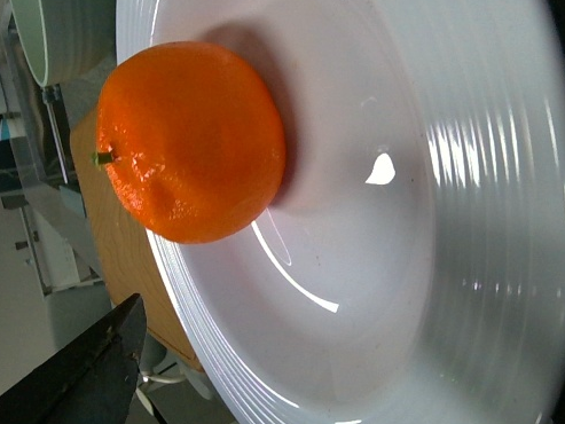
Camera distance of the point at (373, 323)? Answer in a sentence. The point at (373, 323) has a depth from the camera of 14 cm.
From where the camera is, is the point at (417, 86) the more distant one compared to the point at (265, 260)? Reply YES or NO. NO
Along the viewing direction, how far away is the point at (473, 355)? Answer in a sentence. The range from the camera to the point at (473, 355) is 9 cm.
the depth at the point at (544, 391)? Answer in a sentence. From the lens, the point at (544, 391) is about 7 cm away.
